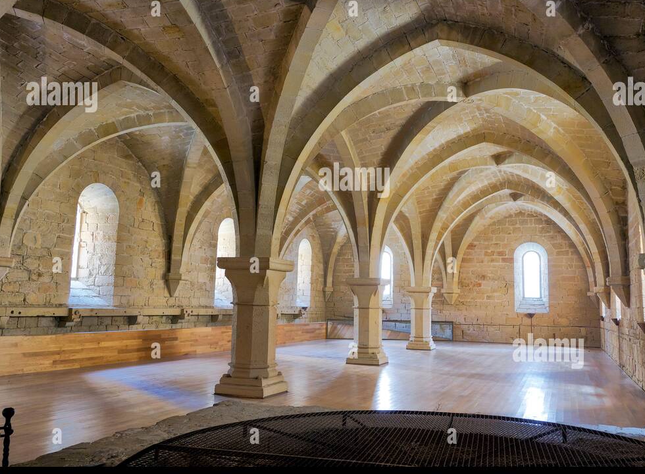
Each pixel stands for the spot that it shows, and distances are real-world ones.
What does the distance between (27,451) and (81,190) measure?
678 cm

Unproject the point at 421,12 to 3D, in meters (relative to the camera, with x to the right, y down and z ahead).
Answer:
(1.06, -2.40, 5.85)

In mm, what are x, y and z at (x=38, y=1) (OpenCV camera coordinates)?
(-2702, -2250, 5426)

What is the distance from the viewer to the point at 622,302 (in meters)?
8.64

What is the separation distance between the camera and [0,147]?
7659 mm

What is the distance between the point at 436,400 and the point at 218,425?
382cm

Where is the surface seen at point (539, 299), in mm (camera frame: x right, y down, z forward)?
(6479, 1865, 16561)

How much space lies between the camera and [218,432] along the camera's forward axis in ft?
9.37

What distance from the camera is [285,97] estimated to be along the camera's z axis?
19.7 ft

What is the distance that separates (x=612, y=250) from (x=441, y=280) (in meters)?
9.18

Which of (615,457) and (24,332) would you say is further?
(24,332)

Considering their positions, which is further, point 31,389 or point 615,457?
point 31,389

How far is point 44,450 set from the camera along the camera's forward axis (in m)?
4.02

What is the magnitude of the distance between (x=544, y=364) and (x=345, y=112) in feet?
19.7

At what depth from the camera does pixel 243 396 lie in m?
6.28

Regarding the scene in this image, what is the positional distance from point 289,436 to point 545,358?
33.1 ft

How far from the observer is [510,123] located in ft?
28.9

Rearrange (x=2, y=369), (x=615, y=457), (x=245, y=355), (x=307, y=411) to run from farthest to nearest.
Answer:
1. (x=2, y=369)
2. (x=245, y=355)
3. (x=307, y=411)
4. (x=615, y=457)

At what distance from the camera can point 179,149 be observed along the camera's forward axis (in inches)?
417

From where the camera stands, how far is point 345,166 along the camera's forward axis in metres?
9.50

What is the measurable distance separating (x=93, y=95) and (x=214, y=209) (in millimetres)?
5862

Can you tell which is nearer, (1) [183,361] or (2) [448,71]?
(2) [448,71]

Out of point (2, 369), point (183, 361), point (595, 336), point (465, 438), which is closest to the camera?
point (465, 438)
